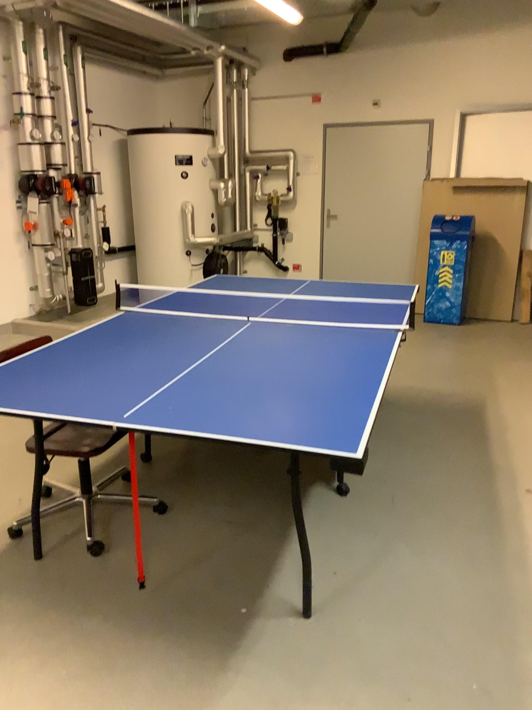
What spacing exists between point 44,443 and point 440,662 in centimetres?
171

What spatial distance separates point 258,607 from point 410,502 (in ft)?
3.24

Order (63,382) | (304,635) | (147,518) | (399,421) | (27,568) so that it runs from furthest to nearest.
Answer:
1. (399,421)
2. (147,518)
3. (27,568)
4. (63,382)
5. (304,635)

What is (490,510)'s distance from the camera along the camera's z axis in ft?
8.79

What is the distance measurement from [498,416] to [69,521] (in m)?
2.60

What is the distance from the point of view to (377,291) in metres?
3.44

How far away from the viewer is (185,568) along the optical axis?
7.52ft

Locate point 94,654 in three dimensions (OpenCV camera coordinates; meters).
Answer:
(-0.54, 0.98, 1.88)

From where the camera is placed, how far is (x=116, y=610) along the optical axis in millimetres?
2080

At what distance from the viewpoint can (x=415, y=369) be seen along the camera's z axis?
459 centimetres

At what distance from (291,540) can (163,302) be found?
144cm

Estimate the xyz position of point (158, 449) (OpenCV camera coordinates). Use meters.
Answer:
(-0.60, 0.57, 3.29)

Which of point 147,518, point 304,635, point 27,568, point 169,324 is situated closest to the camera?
point 304,635

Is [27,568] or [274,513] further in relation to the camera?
[274,513]

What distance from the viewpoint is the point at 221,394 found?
6.59 feet

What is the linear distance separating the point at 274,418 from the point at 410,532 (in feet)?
3.55

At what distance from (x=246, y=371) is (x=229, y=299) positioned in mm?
945

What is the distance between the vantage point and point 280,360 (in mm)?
2363

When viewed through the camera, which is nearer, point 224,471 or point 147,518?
point 147,518

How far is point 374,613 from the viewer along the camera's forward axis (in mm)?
2062

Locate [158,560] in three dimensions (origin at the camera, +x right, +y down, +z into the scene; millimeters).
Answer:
(-425, 847, 2342)

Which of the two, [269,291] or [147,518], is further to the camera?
[269,291]

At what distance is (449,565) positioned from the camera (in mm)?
2299
